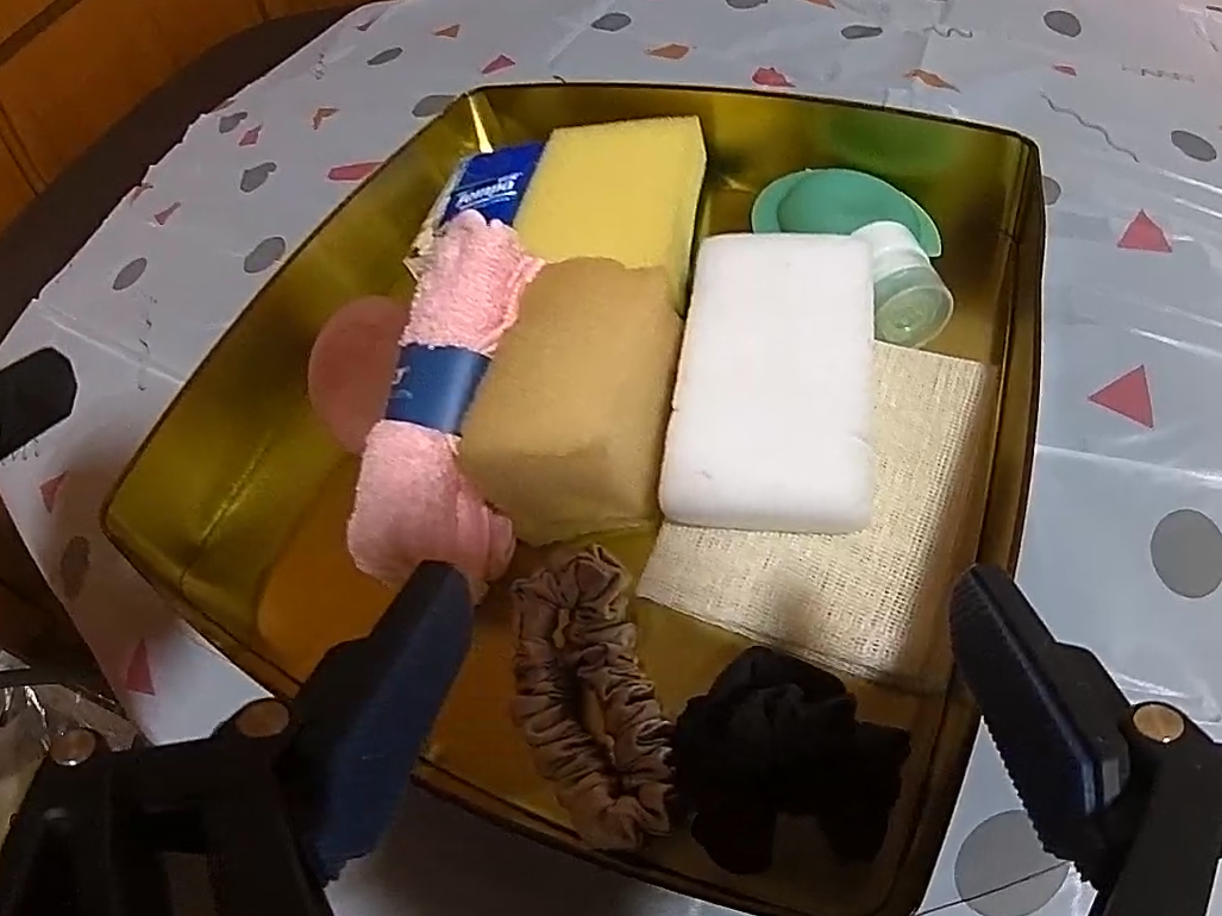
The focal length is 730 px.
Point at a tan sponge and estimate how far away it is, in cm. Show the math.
Location: (578, 407)
Endpoints: (479, 391), (668, 414)
Apparent span = √((668 − 479)² + (414 − 391)²) = 190 px
Physical span ≈ 5.3 cm
Distance = focal length × physical span / apparent span = 730 × 5.3 / 190 = 20.4 cm
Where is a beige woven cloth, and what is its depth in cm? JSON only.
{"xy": [834, 550], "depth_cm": 19.7}
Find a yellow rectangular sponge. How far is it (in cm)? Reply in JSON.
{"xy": [614, 193], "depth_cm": 28.2}
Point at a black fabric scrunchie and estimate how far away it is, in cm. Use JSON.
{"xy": [787, 752], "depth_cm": 14.6}
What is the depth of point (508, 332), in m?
0.209
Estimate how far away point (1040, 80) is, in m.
0.389
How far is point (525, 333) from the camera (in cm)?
20.4
